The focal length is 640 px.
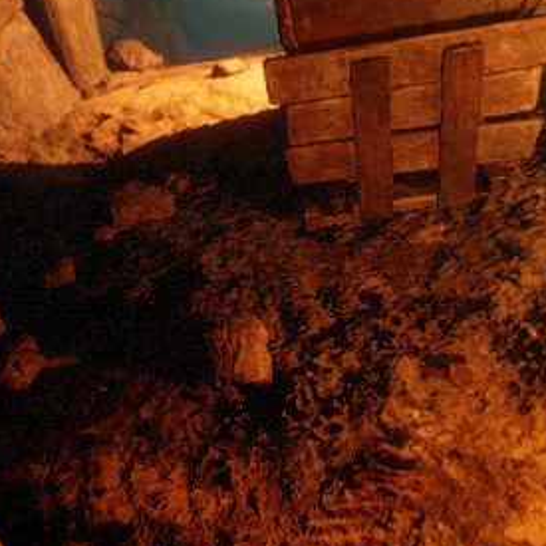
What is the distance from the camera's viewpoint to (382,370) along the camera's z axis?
2259 millimetres

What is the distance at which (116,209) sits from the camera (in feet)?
10.0

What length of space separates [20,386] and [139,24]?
6.04 m

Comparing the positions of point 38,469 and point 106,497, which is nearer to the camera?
point 106,497

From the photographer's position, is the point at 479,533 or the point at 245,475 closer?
the point at 479,533

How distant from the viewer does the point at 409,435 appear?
6.75 ft

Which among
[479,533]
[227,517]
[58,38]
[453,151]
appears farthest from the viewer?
[58,38]

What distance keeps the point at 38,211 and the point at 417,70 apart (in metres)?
2.23

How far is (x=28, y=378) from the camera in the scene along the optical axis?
2.42 metres

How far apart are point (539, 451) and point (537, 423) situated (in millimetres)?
106

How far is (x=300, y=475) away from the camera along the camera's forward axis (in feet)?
6.63

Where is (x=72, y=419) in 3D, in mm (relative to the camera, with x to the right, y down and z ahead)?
(-717, 520, 2271)

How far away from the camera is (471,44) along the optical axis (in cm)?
244

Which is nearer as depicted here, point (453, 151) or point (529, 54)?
point (529, 54)

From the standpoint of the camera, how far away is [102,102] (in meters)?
4.25

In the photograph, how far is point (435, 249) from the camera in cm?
280

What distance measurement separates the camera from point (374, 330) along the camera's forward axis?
2434 mm

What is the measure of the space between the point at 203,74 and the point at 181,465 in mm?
3161

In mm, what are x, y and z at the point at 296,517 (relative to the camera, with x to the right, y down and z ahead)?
(70, 734, 1938)

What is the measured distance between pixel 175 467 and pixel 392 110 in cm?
165

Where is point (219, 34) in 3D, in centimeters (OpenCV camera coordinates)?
(-126, -557, 1465)

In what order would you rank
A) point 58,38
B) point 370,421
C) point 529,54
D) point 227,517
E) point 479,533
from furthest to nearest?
1. point 58,38
2. point 529,54
3. point 370,421
4. point 227,517
5. point 479,533

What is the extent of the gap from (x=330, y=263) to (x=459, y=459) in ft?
3.60
